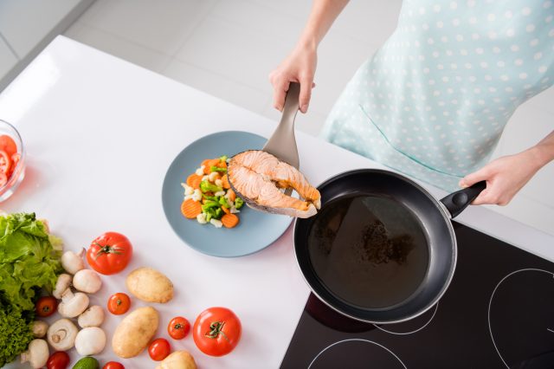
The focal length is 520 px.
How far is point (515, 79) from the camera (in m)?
0.90
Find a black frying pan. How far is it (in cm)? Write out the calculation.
Pixel: (379, 245)
Endpoints: (299, 264), (485, 186)
Apparent span = sqrt((485 - 299)**2 + (264 - 186)**2) = 202 px
True span ~ 35.7 cm
Distance from the camera = focal length * true span / apparent span = 520 * 35.7 / 202 = 91.9 cm
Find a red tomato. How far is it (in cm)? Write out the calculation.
Pixel: (216, 331)
Endpoints: (201, 350), (232, 312)
Apparent span = sqrt((232 - 201)**2 + (350 - 312)**2) = 49 px
True span ~ 8.3 cm
Distance from the camera = focal length * true span / apparent span = 520 * 8.3 / 49 = 88.1 cm
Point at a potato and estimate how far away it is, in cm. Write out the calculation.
Pixel: (135, 332)
Endpoints: (116, 354), (154, 308)
Apparent span = sqrt((154 - 116)**2 + (354 - 308)**2) = 60 px
True span ~ 10.2 cm
Distance from the camera = focal length * true span / apparent span = 520 * 10.2 / 60 = 88.4 cm
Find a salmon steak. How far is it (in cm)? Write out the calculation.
Pixel: (269, 184)
Endpoints: (228, 163), (318, 208)
Apparent span = sqrt((318 - 228)**2 + (208 - 163)**2) = 101 px
True span ~ 17.4 cm
Distance from the camera = focal length * true span / apparent span = 520 * 17.4 / 101 = 89.6 cm
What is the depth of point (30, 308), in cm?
89.6
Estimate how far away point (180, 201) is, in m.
0.98
